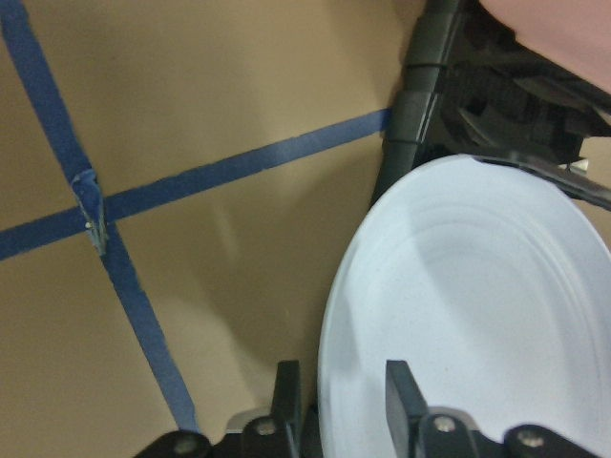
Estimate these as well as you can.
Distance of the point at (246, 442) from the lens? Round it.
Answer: Depth: 11 cm.
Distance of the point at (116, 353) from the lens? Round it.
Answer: Depth: 18 cm.
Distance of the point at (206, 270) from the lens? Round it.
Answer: Depth: 19 cm.
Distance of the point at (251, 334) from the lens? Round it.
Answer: Depth: 20 cm.
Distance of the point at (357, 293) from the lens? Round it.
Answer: Depth: 18 cm.
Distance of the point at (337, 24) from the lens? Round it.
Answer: Depth: 19 cm.
